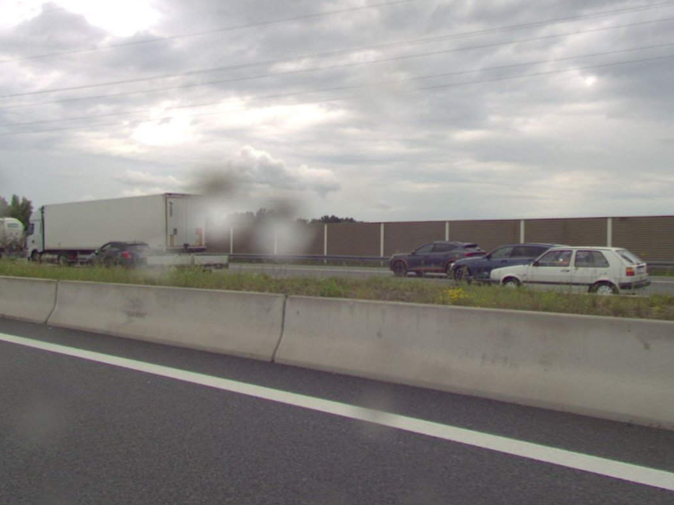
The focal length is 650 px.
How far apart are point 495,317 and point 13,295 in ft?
34.8

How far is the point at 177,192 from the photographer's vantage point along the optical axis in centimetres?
3234

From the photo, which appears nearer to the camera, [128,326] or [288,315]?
[288,315]

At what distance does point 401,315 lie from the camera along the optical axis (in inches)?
270

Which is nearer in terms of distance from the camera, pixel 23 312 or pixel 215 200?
pixel 23 312

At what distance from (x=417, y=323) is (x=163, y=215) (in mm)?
28090

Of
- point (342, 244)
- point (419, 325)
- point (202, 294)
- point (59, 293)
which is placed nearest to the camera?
point (419, 325)

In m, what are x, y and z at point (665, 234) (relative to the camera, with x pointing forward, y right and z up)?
(33.68, 16.91, 0.91)

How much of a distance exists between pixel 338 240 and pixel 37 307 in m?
35.2

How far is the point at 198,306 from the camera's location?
918 cm

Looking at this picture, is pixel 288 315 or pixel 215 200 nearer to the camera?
pixel 288 315

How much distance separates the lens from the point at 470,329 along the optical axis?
630cm

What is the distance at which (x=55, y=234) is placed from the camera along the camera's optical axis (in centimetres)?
4077

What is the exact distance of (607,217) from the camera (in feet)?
117

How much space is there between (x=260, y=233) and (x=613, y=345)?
4703cm

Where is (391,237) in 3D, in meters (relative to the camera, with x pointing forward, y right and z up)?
(44.27, 3.66, 0.98)

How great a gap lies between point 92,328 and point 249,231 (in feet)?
138

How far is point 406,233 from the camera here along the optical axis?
43.6m

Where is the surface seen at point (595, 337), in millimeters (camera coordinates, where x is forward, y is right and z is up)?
(5599, 2203, -702)

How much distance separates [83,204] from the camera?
38.3 metres

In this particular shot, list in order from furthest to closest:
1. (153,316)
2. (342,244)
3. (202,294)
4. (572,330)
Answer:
(342,244)
(153,316)
(202,294)
(572,330)

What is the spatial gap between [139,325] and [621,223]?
31.2 metres

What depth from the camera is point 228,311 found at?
28.6ft
